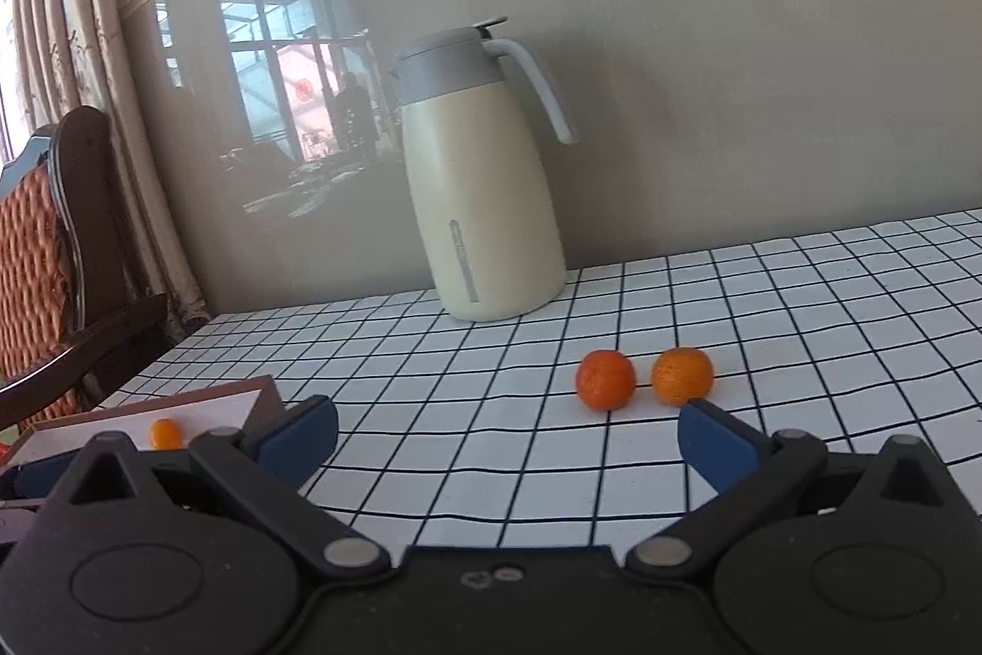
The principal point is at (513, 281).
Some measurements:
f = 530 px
Can you work out the 3D position of the cream thermos jug relative to the camera? Please use x right, y down, z forward and give the numbers in millimeters.
[-29, -83, 454]
